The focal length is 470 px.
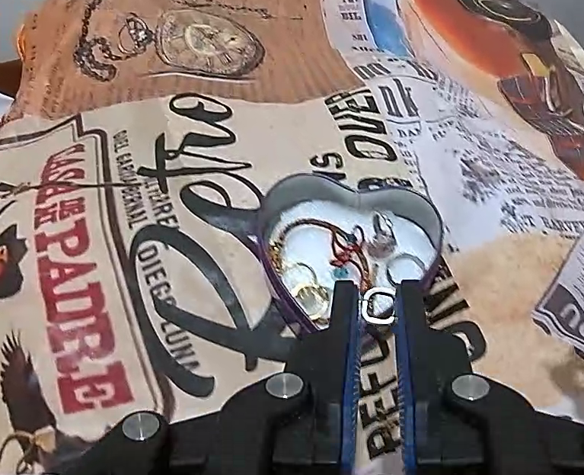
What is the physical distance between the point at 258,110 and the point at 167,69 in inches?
5.02

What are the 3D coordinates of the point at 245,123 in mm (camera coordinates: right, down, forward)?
(-40, -92, 376)

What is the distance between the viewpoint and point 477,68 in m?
0.536

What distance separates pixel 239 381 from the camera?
0.231 meters

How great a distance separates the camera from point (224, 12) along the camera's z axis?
55.5cm

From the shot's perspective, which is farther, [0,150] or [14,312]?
[0,150]

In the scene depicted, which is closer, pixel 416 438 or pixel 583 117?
pixel 416 438

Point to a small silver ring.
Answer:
[381, 303]

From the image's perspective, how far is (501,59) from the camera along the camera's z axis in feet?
1.748

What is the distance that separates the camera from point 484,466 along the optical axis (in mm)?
64

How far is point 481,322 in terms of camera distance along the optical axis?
21.8 centimetres

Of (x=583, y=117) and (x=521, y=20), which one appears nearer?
(x=583, y=117)

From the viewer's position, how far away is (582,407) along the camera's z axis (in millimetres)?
180

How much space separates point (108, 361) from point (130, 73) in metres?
0.318

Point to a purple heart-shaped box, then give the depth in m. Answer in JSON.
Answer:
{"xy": [429, 219], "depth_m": 0.250}

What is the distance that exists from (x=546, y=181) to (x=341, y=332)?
0.939 ft

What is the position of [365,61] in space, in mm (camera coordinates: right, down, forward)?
(78, -192, 483)

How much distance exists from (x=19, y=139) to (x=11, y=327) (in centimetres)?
22.5

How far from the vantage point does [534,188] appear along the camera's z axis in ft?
0.990
